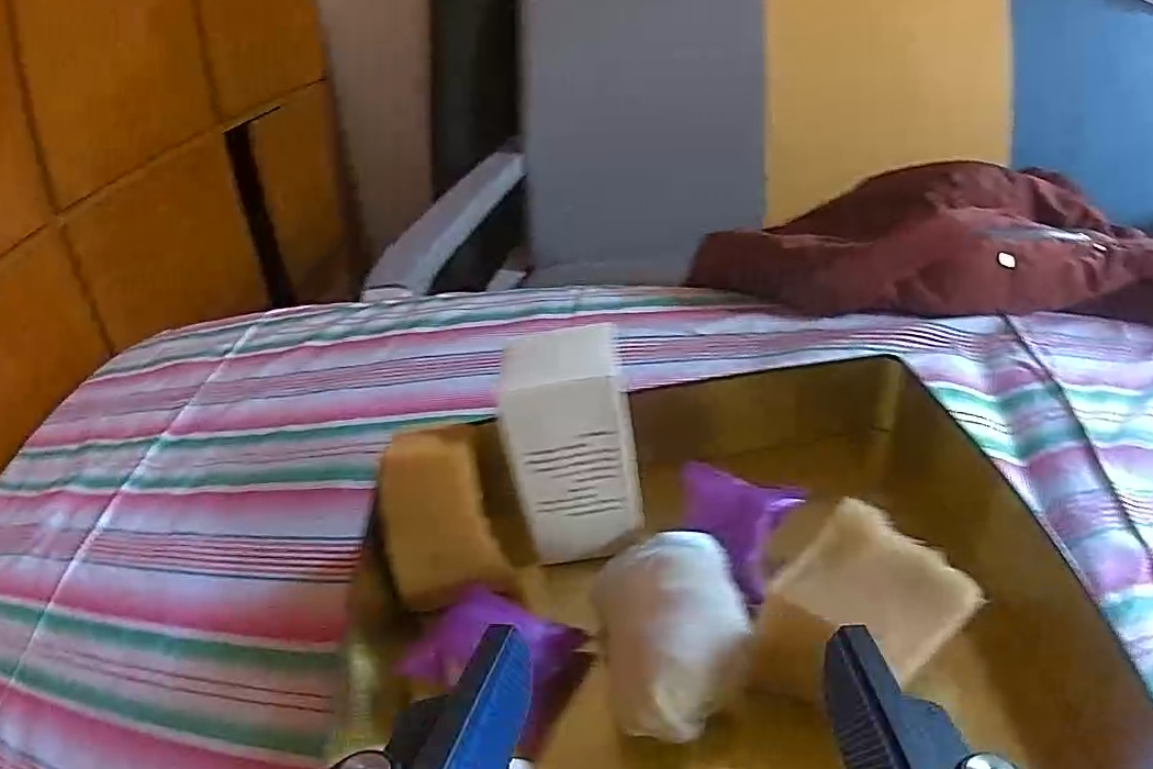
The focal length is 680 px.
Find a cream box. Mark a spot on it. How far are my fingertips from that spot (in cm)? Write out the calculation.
Where the fingertips would meet: pixel (674, 634), depth ≈ 13.1 cm
Cream box: pixel (571, 447), depth ≈ 27.7 cm
Ahead = object depth - fingertip depth = 27.7 - 13.1 = 14.6 cm
Right of the fingertips ≈ -4.3 cm
Down from the fingertips ≈ -3.9 cm
Straight-line distance = sqrt(ahead^2 + right^2 + down^2) = sqrt(14.6^2 + (-4.3)^2 + (-3.9)^2) = 15.7 cm
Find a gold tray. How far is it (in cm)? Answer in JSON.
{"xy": [999, 524], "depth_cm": 27.2}
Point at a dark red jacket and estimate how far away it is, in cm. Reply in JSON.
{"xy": [1041, 238], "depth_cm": 46.0}
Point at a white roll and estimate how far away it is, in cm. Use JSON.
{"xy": [675, 634], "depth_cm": 22.9}
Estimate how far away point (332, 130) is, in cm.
114.3
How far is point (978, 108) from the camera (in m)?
0.834
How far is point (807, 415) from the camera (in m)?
0.362
